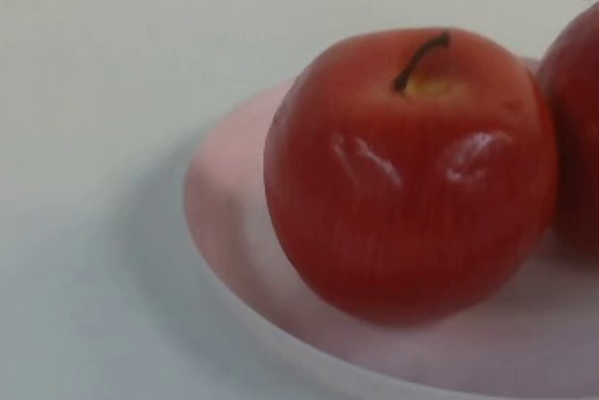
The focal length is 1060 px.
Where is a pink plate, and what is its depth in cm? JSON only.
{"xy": [454, 388], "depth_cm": 29.5}
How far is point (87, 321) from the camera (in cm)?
32.4
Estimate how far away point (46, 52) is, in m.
0.450
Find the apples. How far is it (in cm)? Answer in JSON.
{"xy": [407, 169], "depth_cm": 26.4}
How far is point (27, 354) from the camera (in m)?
0.314
